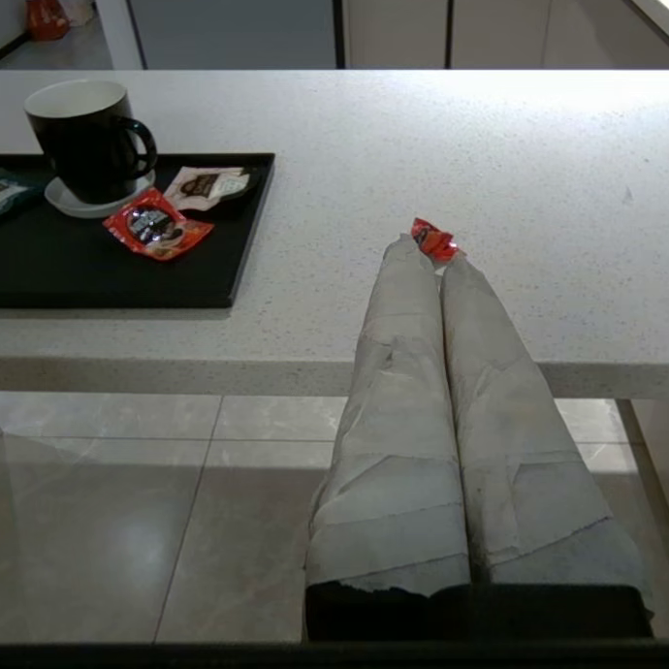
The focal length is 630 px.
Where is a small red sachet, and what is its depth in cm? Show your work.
Location: (159, 234)
Endpoints: (123, 207), (189, 248)
Size in the image = √((189 - 123)² + (248 - 207)²) = 78 px
Physical size ≈ 7.2 cm
Depth = focal length × physical size / size in the image = 630 × 7.2 / 78 = 58.2 cm
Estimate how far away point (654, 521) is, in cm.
130.8
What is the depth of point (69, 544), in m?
1.269
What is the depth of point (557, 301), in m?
0.502
